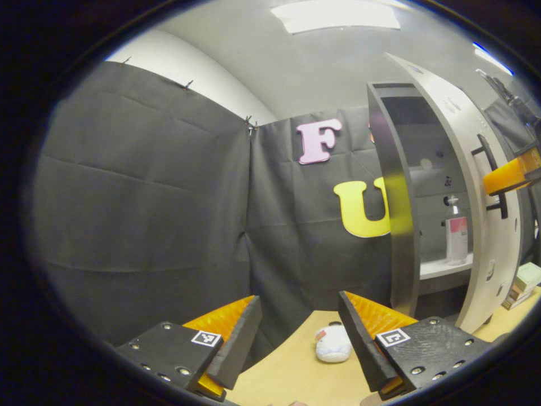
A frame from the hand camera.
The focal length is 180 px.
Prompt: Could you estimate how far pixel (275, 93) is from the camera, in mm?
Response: 2569 mm

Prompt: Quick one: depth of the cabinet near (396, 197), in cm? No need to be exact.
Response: 44 cm

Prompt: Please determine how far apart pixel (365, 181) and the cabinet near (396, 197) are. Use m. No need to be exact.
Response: 0.46 m

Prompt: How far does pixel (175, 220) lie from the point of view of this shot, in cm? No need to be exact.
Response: 75 cm

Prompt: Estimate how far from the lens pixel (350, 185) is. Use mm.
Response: 891 mm

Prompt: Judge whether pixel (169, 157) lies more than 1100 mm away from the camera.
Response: Nope

